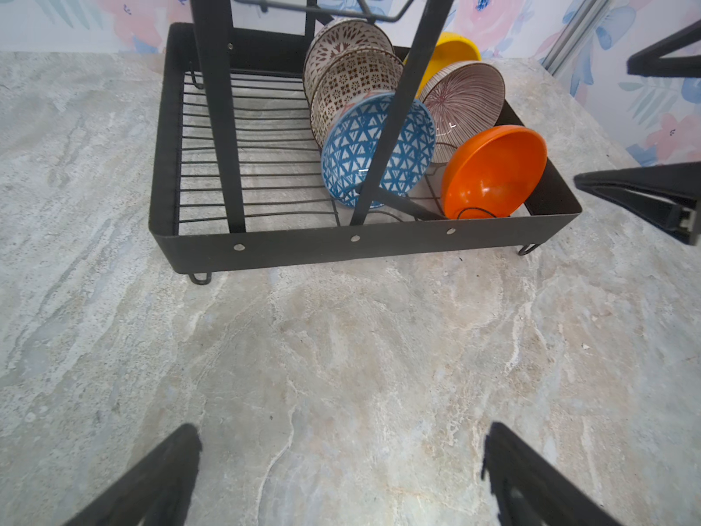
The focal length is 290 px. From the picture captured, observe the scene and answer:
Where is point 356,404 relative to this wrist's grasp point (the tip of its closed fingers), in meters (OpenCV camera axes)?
(0.008, 0.059, 0.153)

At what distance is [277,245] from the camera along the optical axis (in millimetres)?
251

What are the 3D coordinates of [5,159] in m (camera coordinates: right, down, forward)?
(-0.339, -0.095, 0.283)

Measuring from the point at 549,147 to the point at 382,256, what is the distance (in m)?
0.392

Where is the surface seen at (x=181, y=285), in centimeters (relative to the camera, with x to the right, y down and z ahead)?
(-15.2, 1.9, 26.1)

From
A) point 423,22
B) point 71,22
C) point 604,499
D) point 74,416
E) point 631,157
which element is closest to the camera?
point 423,22

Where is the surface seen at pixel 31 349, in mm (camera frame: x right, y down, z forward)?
(-240, 60, 214)

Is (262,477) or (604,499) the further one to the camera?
(604,499)

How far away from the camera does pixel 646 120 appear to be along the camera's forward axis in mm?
574

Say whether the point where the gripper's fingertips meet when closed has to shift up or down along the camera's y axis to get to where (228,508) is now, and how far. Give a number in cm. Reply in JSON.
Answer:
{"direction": "down", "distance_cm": 10.4}

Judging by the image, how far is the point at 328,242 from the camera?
267 millimetres

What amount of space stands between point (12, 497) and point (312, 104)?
36.2 cm

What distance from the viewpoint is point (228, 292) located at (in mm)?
268

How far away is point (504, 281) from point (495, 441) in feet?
0.961

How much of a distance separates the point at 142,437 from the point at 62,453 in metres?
0.047

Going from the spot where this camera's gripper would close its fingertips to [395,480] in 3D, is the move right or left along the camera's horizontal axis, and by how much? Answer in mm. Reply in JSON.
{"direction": "right", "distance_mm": 38}

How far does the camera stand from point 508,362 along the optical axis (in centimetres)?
29.7

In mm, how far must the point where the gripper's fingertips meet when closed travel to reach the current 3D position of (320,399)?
160

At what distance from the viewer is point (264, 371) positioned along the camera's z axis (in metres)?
0.243

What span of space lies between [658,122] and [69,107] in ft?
3.005

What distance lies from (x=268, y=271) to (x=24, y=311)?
189 mm

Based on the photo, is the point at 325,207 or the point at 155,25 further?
the point at 155,25

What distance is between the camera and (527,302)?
0.339 m

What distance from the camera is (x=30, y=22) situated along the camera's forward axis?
34.4cm

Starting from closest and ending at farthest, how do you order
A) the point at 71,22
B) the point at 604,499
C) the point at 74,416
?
the point at 74,416 → the point at 604,499 → the point at 71,22

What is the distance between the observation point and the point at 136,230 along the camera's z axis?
27.7 cm

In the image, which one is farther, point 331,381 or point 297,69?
point 297,69
